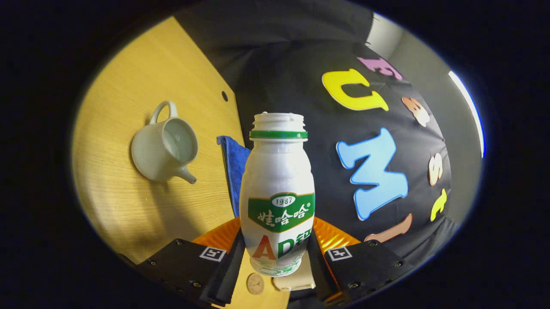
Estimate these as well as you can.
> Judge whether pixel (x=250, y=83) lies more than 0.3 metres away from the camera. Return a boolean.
True
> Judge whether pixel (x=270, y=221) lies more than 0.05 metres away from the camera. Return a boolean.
True
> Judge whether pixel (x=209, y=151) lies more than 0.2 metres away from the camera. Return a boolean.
True
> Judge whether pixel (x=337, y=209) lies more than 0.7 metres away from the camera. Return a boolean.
False
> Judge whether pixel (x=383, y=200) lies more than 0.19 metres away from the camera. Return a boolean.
True
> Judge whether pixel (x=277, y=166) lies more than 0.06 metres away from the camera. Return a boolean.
True
